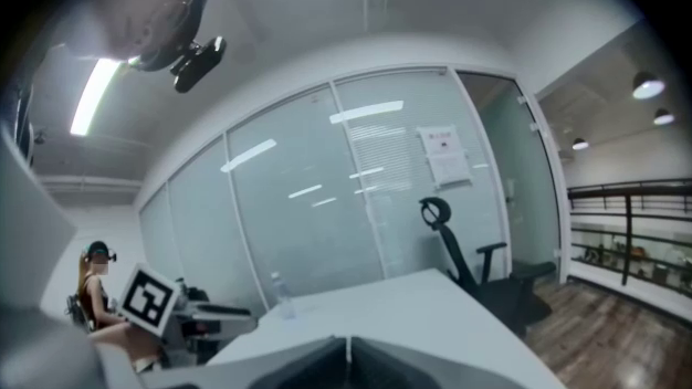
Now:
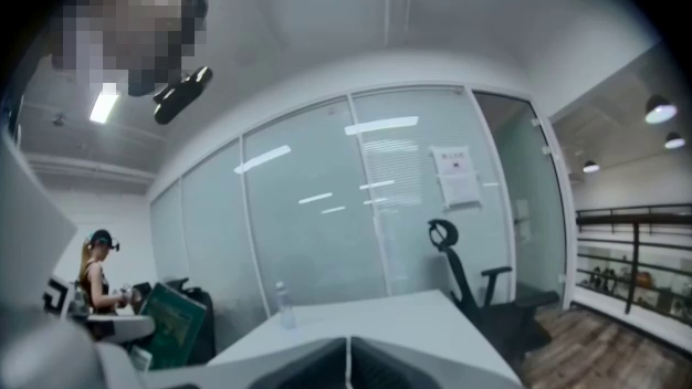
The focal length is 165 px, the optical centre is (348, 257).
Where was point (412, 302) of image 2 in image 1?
[410, 283]
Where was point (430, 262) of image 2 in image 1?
[425, 242]
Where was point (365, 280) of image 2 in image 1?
[361, 266]
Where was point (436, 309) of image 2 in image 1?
[434, 291]
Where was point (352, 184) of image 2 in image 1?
[341, 173]
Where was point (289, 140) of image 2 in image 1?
[274, 134]
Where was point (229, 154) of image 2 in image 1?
[213, 152]
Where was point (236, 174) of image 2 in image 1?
[222, 172]
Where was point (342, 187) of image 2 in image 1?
[331, 177]
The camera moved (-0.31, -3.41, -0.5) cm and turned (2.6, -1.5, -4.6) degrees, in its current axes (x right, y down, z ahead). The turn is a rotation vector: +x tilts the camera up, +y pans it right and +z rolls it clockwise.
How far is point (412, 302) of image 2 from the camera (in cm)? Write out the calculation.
In image 1: (410, 283)
Lens distortion: small
Without the rotation = (410, 283) rotated by (-2.6, 1.5, 4.6) degrees = (413, 296)
Parallax in y = 296 - 302 = -6 px, too small to triangulate
Depth: about 80.1 cm
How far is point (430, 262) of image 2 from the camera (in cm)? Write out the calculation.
In image 1: (425, 242)
Lens distortion: small
Without the rotation = (425, 242) rotated by (-2.6, 1.5, 4.6) degrees = (431, 256)
Parallax in y = 256 - 262 = -6 px, too small to triangulate
Depth: about 116.1 cm
